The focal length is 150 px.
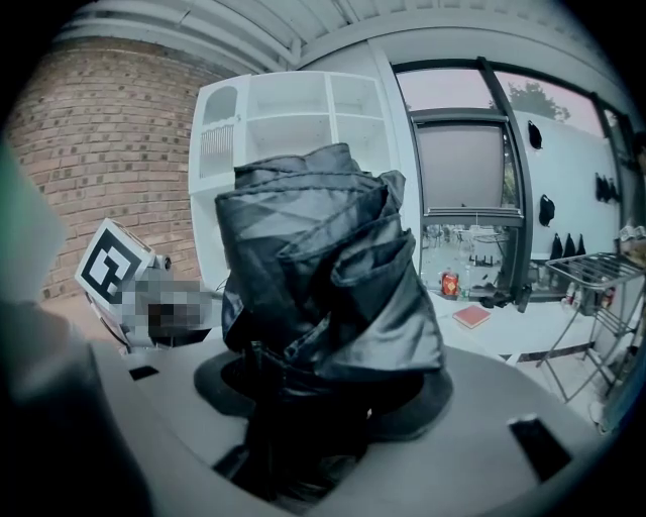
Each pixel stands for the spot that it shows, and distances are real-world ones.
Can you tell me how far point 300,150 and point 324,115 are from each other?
0.874 feet

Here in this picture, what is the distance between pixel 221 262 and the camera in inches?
31.63

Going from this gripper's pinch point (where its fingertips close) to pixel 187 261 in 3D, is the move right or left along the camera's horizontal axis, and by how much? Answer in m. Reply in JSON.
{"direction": "left", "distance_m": 0.802}

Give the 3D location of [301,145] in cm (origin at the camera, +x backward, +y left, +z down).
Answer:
(-78.5, 13.8, -65.9)

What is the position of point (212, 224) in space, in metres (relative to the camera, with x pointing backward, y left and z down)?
(-0.725, 0.619, -0.178)

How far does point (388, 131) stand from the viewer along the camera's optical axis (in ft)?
2.007

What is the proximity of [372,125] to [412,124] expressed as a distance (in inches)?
24.35

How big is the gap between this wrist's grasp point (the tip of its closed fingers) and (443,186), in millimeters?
1415

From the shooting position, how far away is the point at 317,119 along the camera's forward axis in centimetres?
59.9

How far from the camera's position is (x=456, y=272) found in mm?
1066

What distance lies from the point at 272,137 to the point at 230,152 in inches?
11.93

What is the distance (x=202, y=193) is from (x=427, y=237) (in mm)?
1634

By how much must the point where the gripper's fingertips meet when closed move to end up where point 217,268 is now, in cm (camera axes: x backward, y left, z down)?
(-64.4, 59.0, 1.0)

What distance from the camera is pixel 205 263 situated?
639mm

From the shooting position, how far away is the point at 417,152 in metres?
0.946

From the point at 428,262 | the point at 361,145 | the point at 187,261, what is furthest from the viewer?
the point at 428,262

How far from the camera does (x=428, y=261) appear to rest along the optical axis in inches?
46.97

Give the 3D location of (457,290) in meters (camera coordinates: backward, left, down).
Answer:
(-0.987, -1.073, 0.270)

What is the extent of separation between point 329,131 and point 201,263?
867mm

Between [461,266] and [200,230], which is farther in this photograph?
[461,266]

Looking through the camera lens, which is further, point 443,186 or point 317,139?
point 443,186

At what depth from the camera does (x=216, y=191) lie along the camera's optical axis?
597 millimetres

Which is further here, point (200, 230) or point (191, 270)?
point (191, 270)

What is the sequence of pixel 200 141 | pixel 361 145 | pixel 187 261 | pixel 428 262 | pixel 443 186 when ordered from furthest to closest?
pixel 428 262
pixel 443 186
pixel 361 145
pixel 187 261
pixel 200 141

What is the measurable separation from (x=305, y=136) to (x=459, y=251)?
1.433 m

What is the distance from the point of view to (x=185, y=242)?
2.327ft
